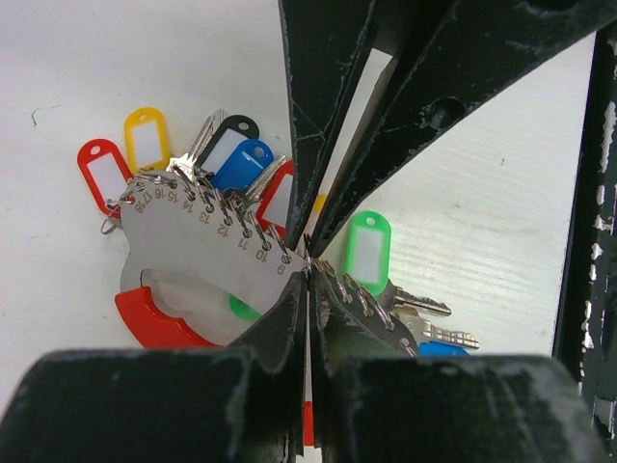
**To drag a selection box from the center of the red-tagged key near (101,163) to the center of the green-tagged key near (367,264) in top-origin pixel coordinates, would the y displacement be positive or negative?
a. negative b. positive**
b. positive

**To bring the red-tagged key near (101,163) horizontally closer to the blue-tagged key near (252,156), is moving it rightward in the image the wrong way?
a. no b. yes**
a. no

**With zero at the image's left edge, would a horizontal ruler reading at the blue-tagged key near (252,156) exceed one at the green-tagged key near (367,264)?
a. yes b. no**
b. no

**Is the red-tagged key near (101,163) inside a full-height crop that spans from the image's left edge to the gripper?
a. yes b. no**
a. yes

